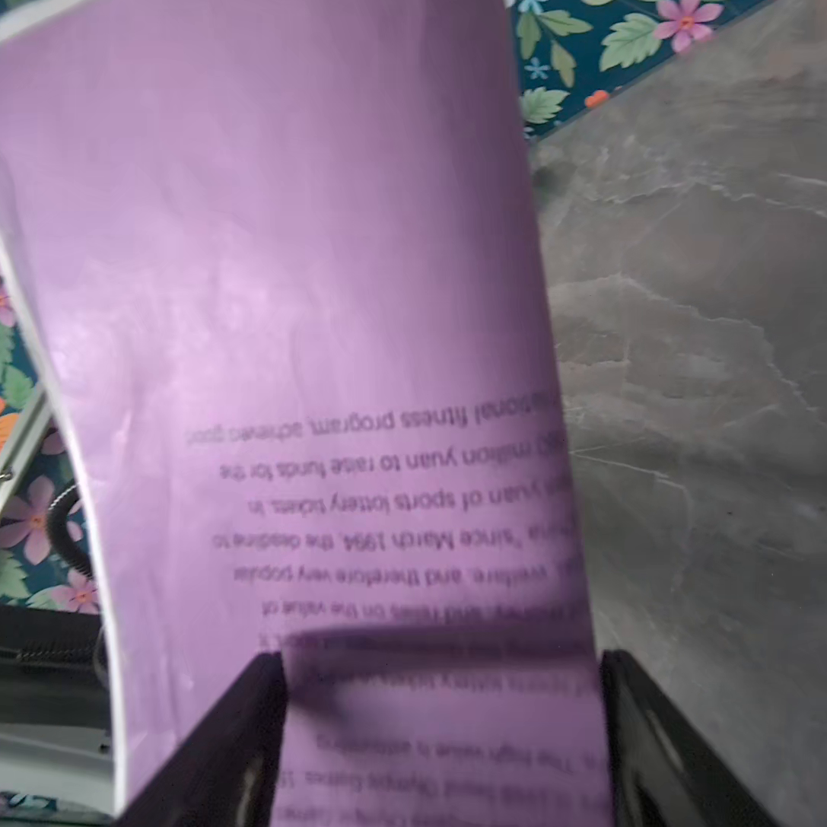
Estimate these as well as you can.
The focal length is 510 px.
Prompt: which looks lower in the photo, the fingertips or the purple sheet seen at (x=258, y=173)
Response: the fingertips

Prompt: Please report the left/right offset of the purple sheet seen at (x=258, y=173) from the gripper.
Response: left 2.9cm

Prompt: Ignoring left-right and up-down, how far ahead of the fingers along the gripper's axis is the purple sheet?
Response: roughly 2.8cm

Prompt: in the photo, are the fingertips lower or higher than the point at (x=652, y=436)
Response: lower

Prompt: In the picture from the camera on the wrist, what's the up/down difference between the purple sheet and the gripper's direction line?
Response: up 8.0cm

